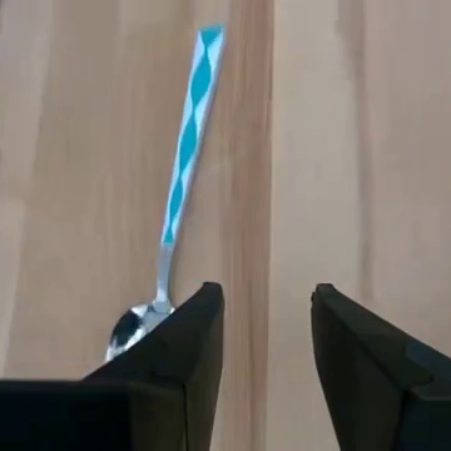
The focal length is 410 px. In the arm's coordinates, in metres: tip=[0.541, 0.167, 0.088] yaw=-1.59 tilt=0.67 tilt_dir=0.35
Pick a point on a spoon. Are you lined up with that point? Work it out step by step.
Spoon: pixel (145, 315)
Where the gripper would land if it went straight down: (303, 312)
Error right in the picture ≈ -0.076 m
Error up in the picture ≈ -0.001 m
Picture right, in the arm's axes = (cos(yaw), sin(yaw)) = (cos(-1.59), sin(-1.59)) = (-0.019, -1.000)
Picture up, in the arm's axes = (-sin(yaw), cos(yaw)) = (1.000, -0.019)
Move = error right × picture right + error up × picture up = -0.076 × (-0.019, -1.000) + (-0.001) × (1.000, -0.019) = (0.000, 0.076) m
Target = tip + move = (0.541, 0.167) + (0.000, 0.076) = (0.541, 0.243) m
Distance to move = √(0.000² + 0.076²) = 0.076 m
Lined up (within 0.02 m)? 0.076 ≥ 0.02, so no
